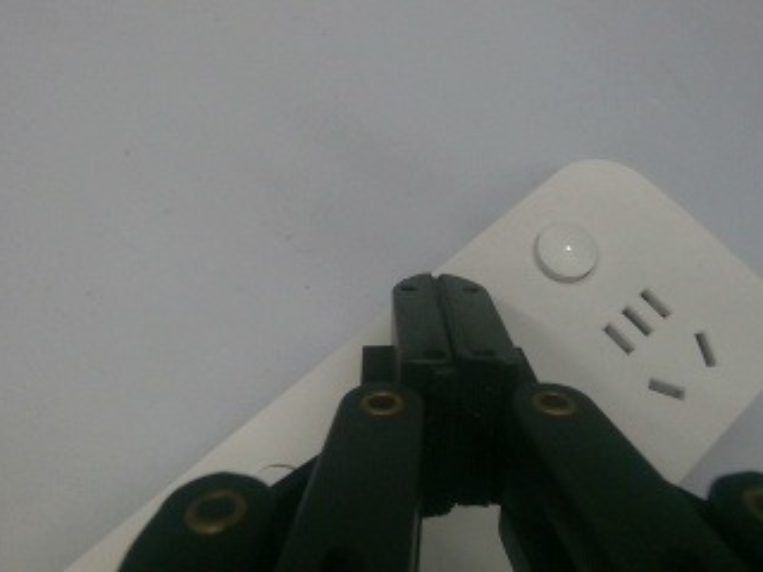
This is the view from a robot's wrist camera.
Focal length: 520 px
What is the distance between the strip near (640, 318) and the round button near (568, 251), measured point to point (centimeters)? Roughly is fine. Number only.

2

